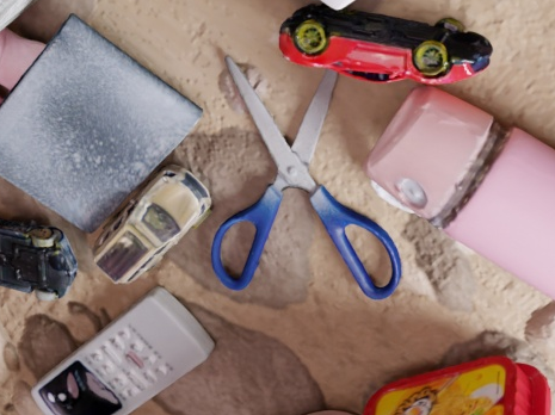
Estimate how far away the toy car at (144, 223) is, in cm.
67.8
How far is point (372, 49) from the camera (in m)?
0.544
